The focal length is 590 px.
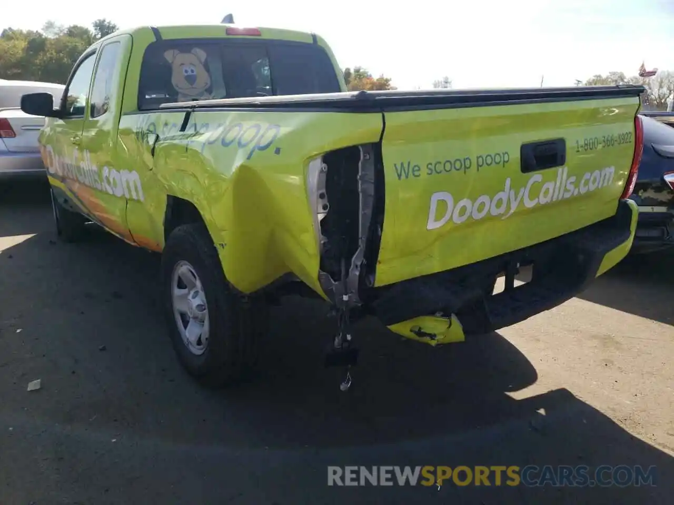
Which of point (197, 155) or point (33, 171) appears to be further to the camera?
point (33, 171)

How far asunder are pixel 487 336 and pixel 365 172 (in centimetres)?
222

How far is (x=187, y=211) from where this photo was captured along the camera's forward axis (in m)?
3.35

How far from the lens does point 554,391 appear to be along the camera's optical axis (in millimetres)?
3375

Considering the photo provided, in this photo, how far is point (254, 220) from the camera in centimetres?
262

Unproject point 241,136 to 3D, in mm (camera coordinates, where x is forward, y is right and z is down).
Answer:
(2637, -428, -520)

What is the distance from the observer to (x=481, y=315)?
2.65 meters

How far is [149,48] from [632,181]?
10.9ft

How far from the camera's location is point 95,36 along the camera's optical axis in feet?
178

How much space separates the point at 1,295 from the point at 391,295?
383 centimetres

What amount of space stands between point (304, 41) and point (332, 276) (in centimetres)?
313

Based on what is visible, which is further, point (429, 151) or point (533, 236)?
point (533, 236)

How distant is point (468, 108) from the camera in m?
2.49

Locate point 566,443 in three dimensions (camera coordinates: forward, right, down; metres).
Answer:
(2.89, 1.13, 0.94)

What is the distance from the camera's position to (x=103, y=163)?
428 cm

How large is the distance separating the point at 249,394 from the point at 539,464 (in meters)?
1.57

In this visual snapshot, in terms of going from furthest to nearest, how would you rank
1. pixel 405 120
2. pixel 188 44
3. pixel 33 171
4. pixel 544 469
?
pixel 33 171
pixel 188 44
pixel 544 469
pixel 405 120

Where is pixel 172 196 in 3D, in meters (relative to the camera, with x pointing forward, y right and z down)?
(3.31, -0.93, -0.32)

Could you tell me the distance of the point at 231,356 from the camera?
10.0 feet

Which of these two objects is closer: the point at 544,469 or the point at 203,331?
the point at 544,469

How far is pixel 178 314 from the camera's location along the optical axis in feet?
11.5

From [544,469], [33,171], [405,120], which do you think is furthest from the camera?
[33,171]

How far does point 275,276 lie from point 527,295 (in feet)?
4.23
